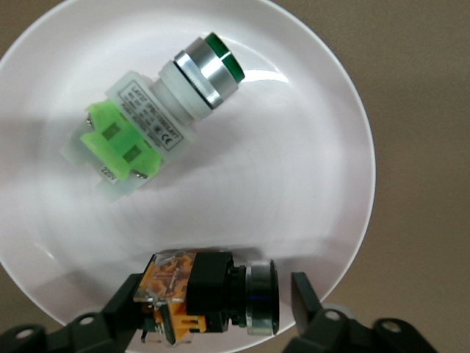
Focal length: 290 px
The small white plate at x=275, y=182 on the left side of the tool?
No
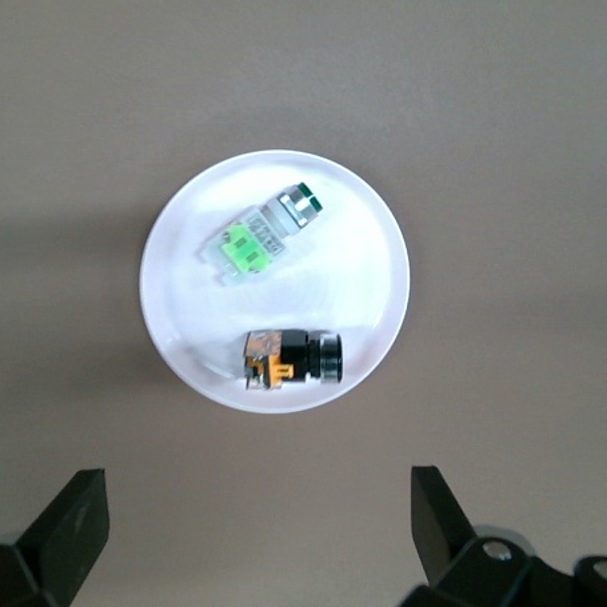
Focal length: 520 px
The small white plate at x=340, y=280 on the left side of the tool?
No
